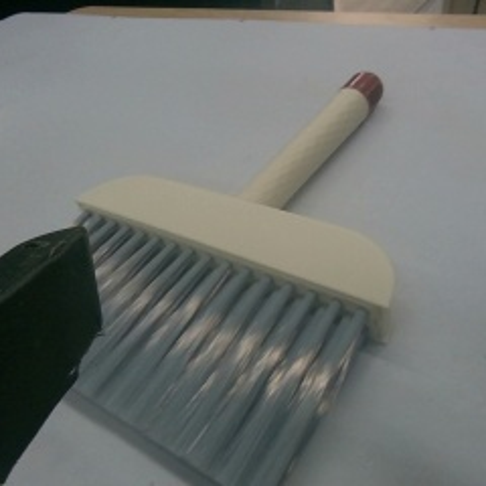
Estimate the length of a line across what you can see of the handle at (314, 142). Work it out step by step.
Physical size ≈ 2.1 cm
Opposite edges: (302, 130), (329, 156)
Apparent size = √((329 − 302)² + (156 − 130)²) = 37 px
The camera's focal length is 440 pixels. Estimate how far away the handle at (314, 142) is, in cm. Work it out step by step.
Depth = focal length × physical size / apparent size = 440 × 2.1 / 37 = 25.0 cm
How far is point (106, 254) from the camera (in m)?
0.210
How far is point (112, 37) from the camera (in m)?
0.486
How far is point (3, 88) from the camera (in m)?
0.416
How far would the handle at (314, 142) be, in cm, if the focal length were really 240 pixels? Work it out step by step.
Depth = focal length × physical size / apparent size = 240 × 2.1 / 37 = 13.6 cm
